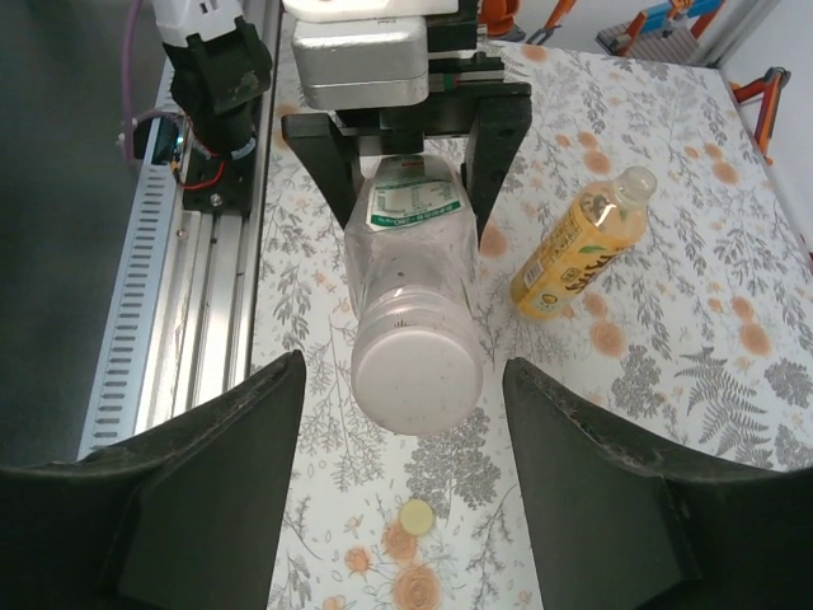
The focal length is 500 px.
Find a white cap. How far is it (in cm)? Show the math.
Pixel: (416, 375)
Edge pixels: (352, 364), (482, 380)
Size in pixels = sqrt((482 - 352)^2 + (380 - 364)^2) = 131 px
Physical size ≈ 3.8 cm
Depth = focal length * physical size / size in pixels = 500 * 3.8 / 131 = 14.5 cm
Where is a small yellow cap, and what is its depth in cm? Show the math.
Pixel: (416, 517)
Edge pixels: (416, 500), (416, 535)
Size in pixels = 535 - 500 = 35 px
Physical size ≈ 2.9 cm
Depth = focal length * physical size / size in pixels = 500 * 2.9 / 35 = 41.4 cm
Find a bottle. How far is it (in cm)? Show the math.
Pixel: (602, 223)
Edge pixels: (562, 219), (607, 264)
Size in pixels = sqrt((607 - 562)^2 + (264 - 219)^2) = 64 px
Physical size ≈ 5.4 cm
Depth = focal length * physical size / size in pixels = 500 * 5.4 / 64 = 42.2 cm
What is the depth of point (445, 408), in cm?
15.0
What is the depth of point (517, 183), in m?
0.633
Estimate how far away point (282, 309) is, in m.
0.502
